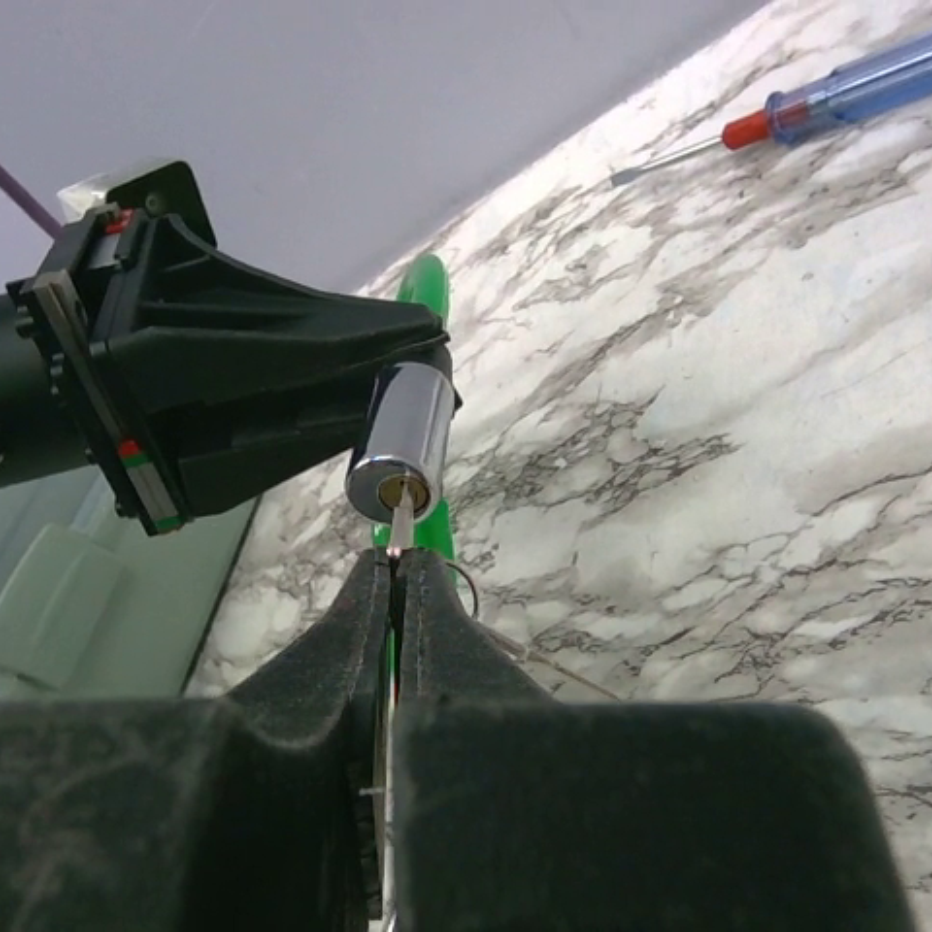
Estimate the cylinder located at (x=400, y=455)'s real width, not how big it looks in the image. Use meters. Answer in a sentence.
A gripper closing on the cylinder located at (x=400, y=455) needs an opening of about 0.019 meters.
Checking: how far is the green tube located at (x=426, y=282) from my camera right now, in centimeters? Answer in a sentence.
Relative to the camera, the green tube located at (x=426, y=282) sits at a depth of 24.8 centimeters.
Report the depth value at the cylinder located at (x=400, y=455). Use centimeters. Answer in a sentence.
The camera is separated from the cylinder located at (x=400, y=455) by 16.7 centimeters.
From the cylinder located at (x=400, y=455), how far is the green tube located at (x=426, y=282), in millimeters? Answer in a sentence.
The Euclidean distance from the cylinder located at (x=400, y=455) to the green tube located at (x=426, y=282) measures 100 millimeters.
